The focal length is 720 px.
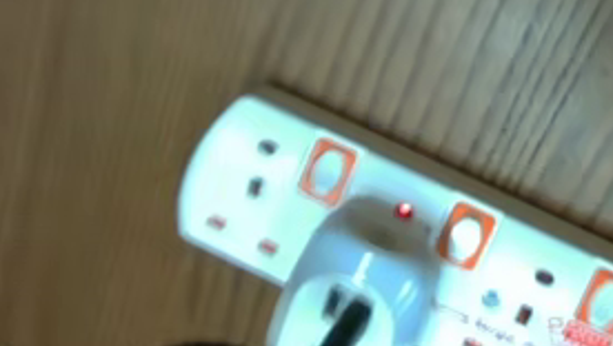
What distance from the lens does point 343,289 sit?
9.09 inches

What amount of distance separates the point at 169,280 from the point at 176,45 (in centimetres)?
11.0

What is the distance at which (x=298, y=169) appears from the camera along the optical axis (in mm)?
263

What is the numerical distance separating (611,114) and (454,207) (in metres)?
0.063

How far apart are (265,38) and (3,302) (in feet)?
0.695

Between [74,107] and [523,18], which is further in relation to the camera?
[74,107]

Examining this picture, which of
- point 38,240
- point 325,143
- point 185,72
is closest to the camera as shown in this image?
point 325,143

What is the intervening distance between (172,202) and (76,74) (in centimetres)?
6.6

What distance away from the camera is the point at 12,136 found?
13.61 inches

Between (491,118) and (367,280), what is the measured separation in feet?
0.246

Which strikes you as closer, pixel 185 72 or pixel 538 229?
pixel 538 229

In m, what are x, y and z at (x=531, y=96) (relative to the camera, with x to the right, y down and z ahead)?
(0.079, -0.027, 0.242)

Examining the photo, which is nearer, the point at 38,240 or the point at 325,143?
the point at 325,143

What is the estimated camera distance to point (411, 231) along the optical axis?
0.251m

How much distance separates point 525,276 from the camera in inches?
9.53

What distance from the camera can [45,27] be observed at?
1.036 feet

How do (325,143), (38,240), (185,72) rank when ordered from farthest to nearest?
(38,240) > (185,72) > (325,143)

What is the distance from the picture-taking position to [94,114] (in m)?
0.322

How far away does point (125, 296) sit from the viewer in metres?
0.356

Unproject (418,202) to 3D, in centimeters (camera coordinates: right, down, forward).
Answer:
(4.0, 1.1, 25.1)

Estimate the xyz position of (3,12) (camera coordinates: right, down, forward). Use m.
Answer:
(-0.122, -0.066, 0.321)

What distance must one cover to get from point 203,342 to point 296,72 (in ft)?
0.472

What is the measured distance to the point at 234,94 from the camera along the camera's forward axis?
291 mm
